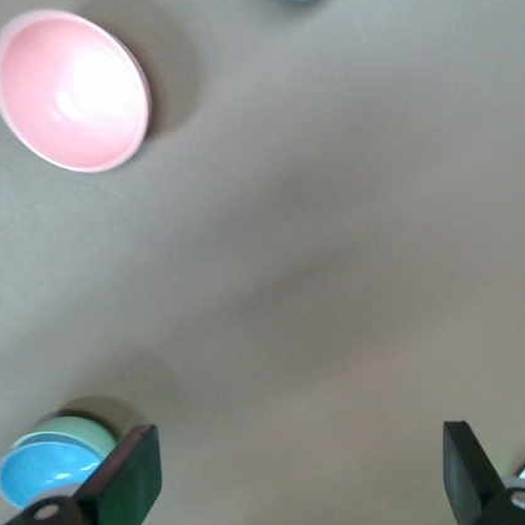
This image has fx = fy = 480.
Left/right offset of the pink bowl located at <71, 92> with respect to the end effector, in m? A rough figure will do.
0.24 metres left.
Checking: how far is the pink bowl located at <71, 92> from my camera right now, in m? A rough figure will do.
~0.45 metres.
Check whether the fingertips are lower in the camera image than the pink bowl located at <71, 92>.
Yes.
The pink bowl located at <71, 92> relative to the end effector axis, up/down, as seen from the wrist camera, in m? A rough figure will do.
0.18 metres up.
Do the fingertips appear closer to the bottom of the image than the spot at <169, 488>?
No.
